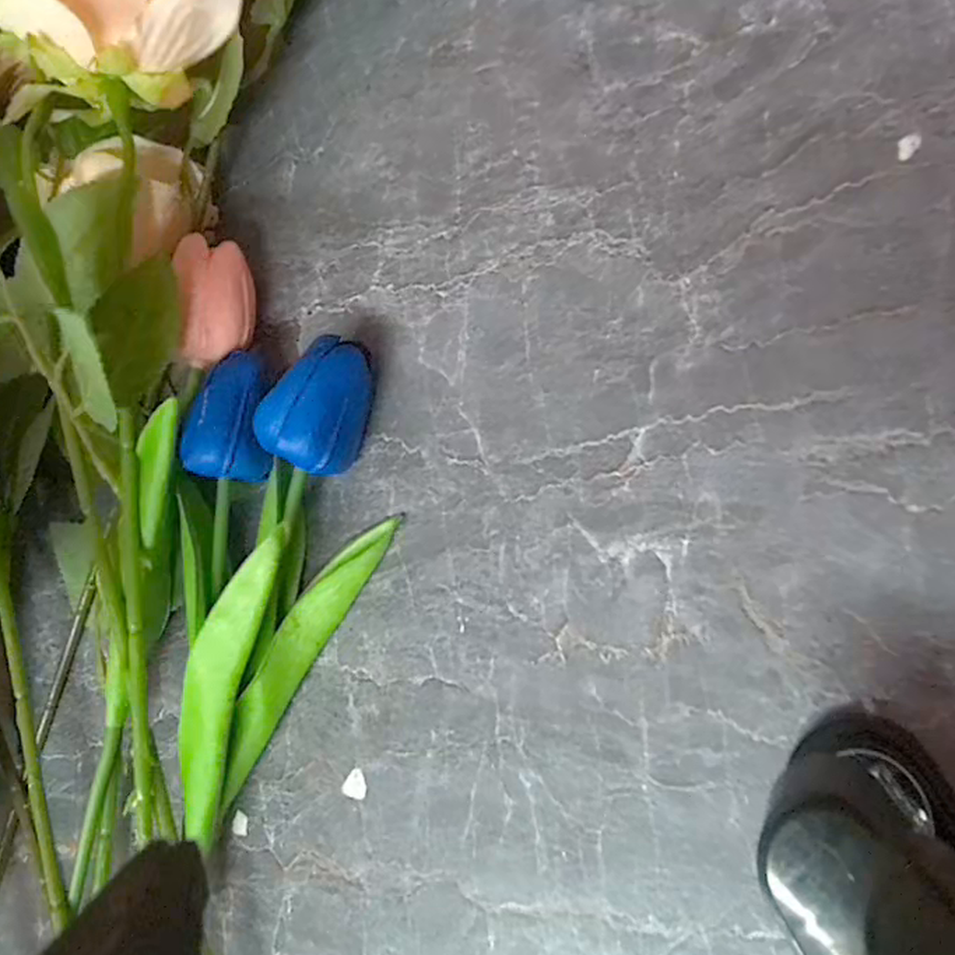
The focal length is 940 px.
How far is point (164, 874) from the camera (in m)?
0.090
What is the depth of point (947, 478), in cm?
23.6
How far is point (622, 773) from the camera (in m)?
0.257
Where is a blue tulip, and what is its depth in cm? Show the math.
Position in the image: (311, 420)
Opposite edges: (291, 463), (351, 343)
Apparent size = sqrt((351 - 291)^2 + (463 - 343)^2) = 134 px
True size: about 4.1 cm
Distance from the camera = focal length * true size / apparent size = 940 * 4.1 / 134 = 28.8 cm
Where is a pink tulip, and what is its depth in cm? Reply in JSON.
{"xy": [218, 285], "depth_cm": 34.3}
